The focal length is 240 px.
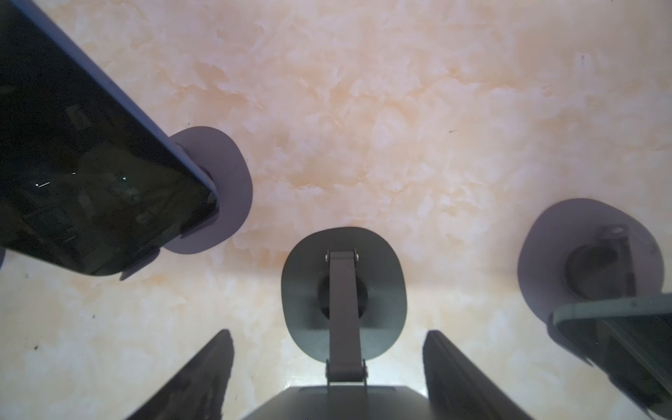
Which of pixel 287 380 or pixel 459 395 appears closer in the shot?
pixel 459 395

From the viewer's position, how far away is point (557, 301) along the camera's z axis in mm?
148

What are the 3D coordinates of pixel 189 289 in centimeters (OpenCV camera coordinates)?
(-9.6, 5.2, 16.4)

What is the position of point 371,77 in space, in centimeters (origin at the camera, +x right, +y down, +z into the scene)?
(3.2, -8.9, 16.9)

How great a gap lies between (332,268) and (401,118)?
0.11m

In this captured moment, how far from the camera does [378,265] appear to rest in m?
0.16

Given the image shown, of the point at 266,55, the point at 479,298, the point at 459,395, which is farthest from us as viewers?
the point at 266,55

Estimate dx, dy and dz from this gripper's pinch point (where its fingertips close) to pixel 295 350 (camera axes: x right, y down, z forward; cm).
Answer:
(-2.0, 3.7, 6.3)

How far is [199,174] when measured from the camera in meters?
0.10

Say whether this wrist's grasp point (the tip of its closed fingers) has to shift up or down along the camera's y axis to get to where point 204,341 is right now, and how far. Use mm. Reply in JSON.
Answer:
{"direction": "down", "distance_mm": 33}

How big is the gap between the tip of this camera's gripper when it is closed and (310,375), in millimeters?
80

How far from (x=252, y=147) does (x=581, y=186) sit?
0.22m

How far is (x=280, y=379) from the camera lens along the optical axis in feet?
0.51

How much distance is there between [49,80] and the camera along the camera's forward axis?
65 mm

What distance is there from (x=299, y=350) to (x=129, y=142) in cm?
14.2

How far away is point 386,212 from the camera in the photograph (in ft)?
0.53

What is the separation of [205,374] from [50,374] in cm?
19.2

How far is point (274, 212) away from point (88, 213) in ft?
0.30

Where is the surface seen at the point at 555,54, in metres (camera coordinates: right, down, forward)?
(0.158, -0.100, 0.162)

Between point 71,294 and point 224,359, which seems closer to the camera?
point 224,359

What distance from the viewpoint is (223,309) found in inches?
6.36

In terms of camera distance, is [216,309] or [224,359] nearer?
[224,359]

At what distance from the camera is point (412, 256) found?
0.16 m

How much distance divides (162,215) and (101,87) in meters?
0.05

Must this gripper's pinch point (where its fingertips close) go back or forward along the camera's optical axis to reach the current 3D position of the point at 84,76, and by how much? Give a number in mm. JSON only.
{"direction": "back", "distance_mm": 27}

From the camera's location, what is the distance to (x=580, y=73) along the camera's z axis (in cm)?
16.0

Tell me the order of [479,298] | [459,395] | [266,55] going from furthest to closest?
[266,55], [479,298], [459,395]
